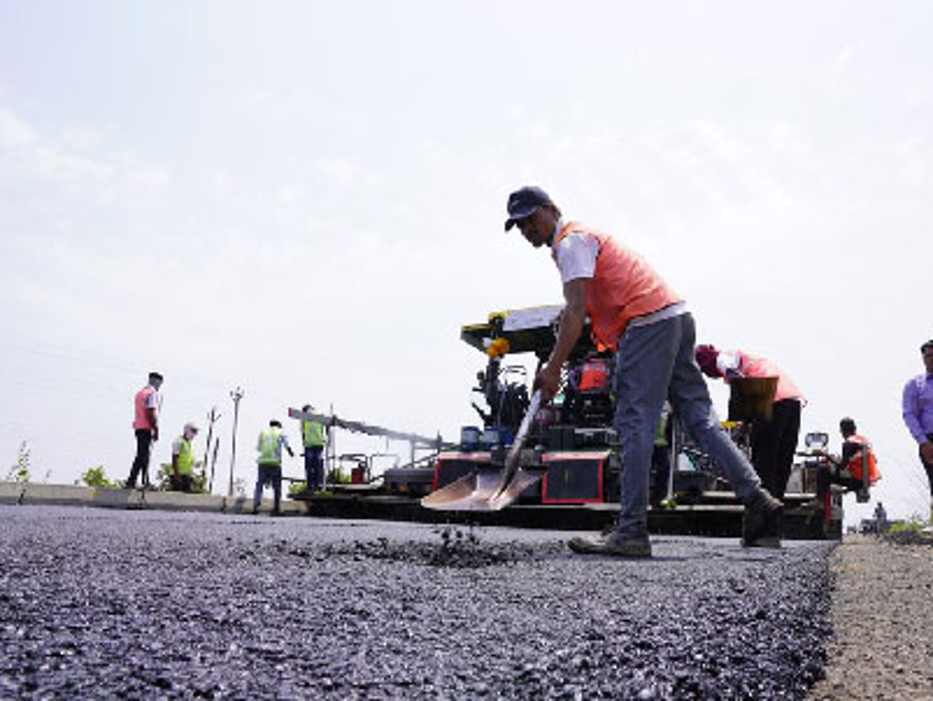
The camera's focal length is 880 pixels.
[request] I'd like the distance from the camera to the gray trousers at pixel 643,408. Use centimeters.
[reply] 385.0 centimeters
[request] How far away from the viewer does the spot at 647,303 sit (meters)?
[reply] 3.929 meters
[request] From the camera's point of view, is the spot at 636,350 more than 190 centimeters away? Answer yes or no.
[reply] Yes
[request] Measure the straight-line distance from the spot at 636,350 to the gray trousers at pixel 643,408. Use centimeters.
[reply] 26.9 centimeters
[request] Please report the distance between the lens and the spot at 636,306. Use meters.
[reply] 3.925 meters
